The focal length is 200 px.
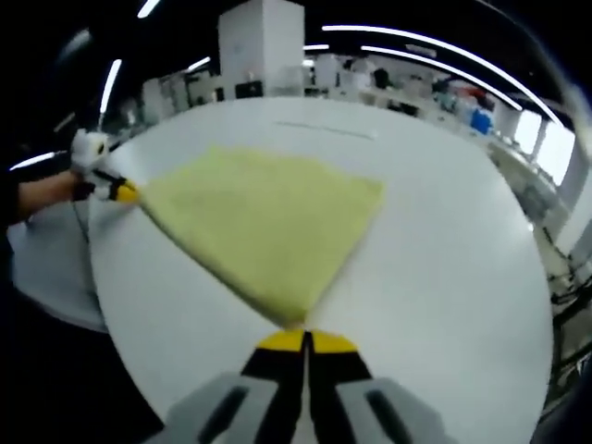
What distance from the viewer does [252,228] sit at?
190 millimetres

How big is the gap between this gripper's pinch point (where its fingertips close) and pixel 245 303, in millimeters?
57

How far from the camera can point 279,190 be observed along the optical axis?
0.232 metres

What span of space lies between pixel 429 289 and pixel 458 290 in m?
0.034

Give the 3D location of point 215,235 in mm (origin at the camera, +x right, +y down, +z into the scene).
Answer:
(-92, -4, 187)

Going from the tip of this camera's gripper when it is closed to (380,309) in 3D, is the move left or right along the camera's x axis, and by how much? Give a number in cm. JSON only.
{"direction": "right", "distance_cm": 4.7}

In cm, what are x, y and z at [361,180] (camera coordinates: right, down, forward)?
(7.6, -7.6, 23.9)

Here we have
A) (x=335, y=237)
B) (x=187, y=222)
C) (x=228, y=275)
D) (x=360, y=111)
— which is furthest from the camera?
(x=360, y=111)

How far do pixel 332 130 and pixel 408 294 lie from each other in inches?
16.24

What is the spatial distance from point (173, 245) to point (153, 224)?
74 mm

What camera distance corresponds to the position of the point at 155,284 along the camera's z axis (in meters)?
0.148

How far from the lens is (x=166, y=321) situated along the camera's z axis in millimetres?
125

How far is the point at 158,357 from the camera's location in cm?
10.2

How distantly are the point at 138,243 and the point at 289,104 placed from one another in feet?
2.710

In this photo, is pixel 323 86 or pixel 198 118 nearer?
pixel 198 118

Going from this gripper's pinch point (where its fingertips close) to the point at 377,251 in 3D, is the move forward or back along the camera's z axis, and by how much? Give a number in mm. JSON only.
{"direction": "forward", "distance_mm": 40}

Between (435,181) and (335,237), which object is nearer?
(335,237)

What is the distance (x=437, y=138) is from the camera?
0.445 metres

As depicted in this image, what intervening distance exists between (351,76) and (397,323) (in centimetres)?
265.3

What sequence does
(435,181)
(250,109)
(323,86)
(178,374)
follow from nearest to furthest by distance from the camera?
(178,374) < (435,181) < (250,109) < (323,86)

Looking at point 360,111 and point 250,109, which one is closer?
point 360,111

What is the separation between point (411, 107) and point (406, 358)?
17.074 ft

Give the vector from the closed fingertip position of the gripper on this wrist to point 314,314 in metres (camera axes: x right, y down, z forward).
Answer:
(-0.004, -0.002, 0.004)

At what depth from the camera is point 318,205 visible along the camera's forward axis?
20.8 centimetres

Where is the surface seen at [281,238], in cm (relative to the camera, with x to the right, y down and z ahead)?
(-2.0, -0.1, 17.9)

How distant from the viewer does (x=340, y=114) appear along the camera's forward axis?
0.556m

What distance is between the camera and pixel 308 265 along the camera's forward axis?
0.157 metres
